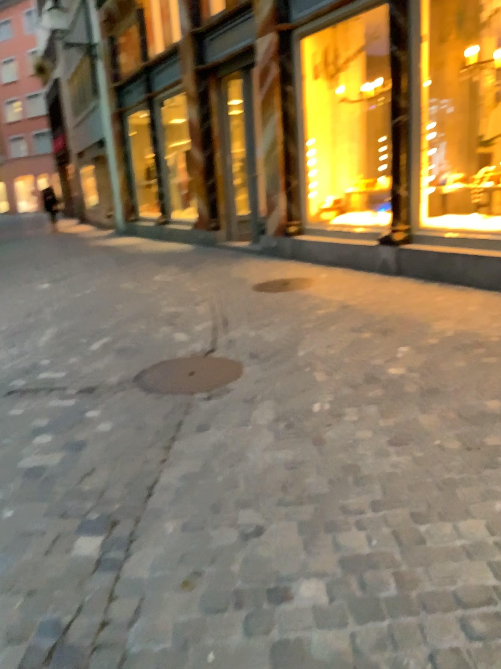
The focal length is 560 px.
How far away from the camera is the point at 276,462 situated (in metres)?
2.50

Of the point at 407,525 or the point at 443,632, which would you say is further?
the point at 407,525

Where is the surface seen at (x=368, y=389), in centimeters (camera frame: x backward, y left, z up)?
(-320, -68, -36)

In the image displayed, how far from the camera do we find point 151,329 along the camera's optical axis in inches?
189

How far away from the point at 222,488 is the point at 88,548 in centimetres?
58

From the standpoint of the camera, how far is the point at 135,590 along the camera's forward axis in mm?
1784

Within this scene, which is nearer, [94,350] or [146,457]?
[146,457]

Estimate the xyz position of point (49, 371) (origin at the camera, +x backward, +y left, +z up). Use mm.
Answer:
(-3896, 1396, -307)

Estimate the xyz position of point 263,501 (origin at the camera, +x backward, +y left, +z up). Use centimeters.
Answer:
(-220, -6, -69)

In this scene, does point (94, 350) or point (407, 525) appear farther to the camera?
point (94, 350)

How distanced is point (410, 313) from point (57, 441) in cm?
296

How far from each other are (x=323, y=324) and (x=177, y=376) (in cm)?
142

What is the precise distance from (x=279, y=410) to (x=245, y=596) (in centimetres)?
139

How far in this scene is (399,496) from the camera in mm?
2139

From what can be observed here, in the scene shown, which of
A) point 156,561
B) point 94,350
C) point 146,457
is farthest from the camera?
point 94,350

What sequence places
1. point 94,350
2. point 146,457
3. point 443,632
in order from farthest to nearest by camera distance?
point 94,350 → point 146,457 → point 443,632

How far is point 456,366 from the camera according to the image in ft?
11.1

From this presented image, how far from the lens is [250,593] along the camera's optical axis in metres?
1.73

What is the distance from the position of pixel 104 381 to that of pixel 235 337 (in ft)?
3.90

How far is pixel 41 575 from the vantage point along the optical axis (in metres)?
1.87

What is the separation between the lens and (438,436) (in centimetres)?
256

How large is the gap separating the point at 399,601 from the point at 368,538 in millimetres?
296

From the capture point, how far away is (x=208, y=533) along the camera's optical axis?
2043mm
